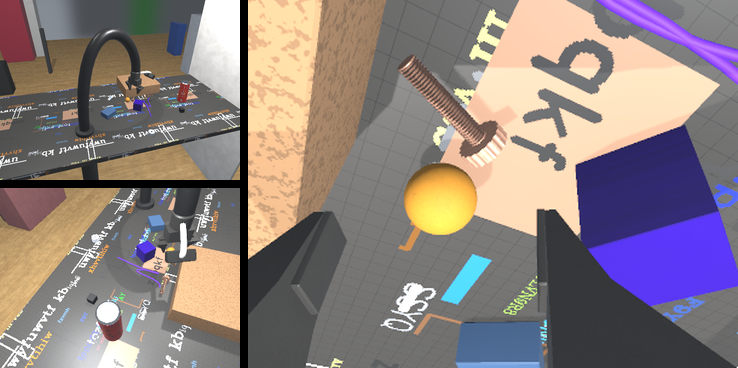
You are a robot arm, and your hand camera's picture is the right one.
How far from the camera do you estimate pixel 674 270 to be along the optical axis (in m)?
0.15

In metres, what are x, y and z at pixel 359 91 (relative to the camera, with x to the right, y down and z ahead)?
(-0.046, -0.032, 0.152)

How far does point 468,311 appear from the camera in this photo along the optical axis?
0.915 feet

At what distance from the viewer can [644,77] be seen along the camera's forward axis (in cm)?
15.3

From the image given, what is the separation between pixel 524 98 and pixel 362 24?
0.07m

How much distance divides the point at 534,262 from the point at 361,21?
0.521ft

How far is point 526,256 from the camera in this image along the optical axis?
233 mm

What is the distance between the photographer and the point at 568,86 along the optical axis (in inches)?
6.22

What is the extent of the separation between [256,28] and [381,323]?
25.2 centimetres

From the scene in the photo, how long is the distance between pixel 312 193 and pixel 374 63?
0.182 feet

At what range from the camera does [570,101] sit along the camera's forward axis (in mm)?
162

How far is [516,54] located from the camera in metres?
0.15

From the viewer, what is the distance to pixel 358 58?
0.425 ft

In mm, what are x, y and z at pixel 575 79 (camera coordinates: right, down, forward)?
(30, -38, 156)

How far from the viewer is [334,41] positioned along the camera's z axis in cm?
9.5

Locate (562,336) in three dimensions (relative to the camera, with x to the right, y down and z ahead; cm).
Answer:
(1.3, 2.8, 7.7)
